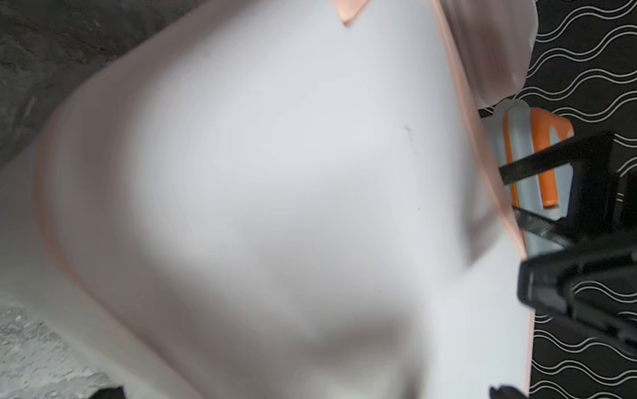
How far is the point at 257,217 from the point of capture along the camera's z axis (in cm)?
6.7

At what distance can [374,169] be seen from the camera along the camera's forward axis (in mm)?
90

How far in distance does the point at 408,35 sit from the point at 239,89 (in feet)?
0.222

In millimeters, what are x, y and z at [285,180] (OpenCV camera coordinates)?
(-6, -3, 71)

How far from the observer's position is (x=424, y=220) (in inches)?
4.39

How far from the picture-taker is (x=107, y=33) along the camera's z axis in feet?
0.661

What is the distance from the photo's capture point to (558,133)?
1.177 ft

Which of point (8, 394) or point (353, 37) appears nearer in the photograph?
point (353, 37)

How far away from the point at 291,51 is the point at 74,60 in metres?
0.169

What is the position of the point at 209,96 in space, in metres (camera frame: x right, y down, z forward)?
(-0.018, -0.016, 0.061)

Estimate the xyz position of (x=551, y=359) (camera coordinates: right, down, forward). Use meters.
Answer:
(0.384, 0.246, 0.642)

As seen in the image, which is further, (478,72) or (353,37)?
(478,72)

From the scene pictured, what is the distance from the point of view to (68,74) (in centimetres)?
18.5

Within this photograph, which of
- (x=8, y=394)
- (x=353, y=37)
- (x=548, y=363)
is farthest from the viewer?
(x=548, y=363)

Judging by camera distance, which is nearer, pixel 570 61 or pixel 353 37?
pixel 353 37

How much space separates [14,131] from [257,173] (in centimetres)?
16.0

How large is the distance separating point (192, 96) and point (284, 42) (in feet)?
0.072

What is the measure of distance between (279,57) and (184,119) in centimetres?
2.2

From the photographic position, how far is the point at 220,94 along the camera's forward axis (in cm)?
6.2

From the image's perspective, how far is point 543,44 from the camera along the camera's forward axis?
1.899ft

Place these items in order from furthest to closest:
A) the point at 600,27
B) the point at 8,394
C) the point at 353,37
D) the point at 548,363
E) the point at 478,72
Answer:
the point at 548,363 → the point at 600,27 → the point at 478,72 → the point at 8,394 → the point at 353,37

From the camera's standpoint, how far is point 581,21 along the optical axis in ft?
1.791
